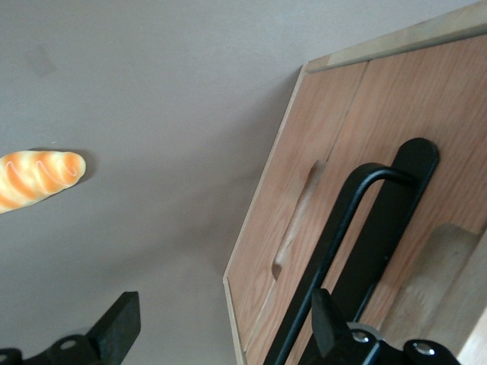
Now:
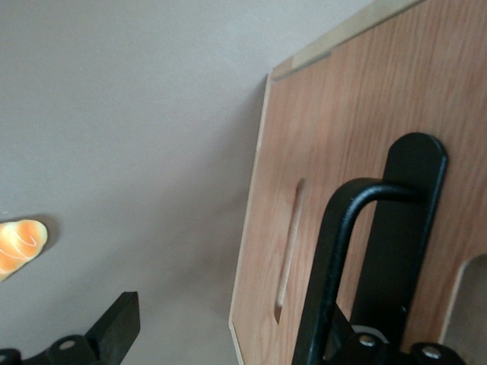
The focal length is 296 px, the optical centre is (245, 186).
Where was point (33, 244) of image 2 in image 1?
[74, 174]
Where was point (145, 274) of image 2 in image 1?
[161, 220]
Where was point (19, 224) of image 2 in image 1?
[65, 155]
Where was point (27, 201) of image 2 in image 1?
[73, 137]
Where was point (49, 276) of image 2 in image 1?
[79, 205]
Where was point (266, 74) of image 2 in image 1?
[301, 65]
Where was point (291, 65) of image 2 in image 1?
[326, 62]
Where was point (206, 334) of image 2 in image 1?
[201, 284]
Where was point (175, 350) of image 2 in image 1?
[172, 292]
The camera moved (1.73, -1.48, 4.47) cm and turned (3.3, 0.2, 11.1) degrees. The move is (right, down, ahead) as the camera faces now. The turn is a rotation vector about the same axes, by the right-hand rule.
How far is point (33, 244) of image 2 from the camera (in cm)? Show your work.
Same point in image 1: (74, 174)
Lens distortion: small
Corrected for the turn = (74, 174) rotated by (-3.3, -0.2, -11.1) degrees = (75, 224)
Parallax in x = 75 - 33 = 42 px
Pixels from centre = 75 - 245 = -170 px
Depth = (focal length * move right - pixels from centre * move ahead) / parallax = (296 * 1.73 - (-170) * 4.47) / 42 = (512.08 - (-759.9)) / 42 = 1271.98 / 42 = 30.3 cm
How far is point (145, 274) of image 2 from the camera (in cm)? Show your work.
Same point in image 1: (161, 220)
Lens distortion: small
Corrected for the turn = (161, 220) rotated by (-3.3, -0.2, -11.1) degrees = (169, 253)
Parallax in x = 169 - 145 = 24 px
Pixels from centre = 169 - 245 = -76 px
Depth = (focal length * move right - pixels from centre * move ahead) / parallax = (296 * 1.73 - (-76) * 4.47) / 24 = (512.08 - (-339.72)) / 24 = 851.8 / 24 = 35.5 cm
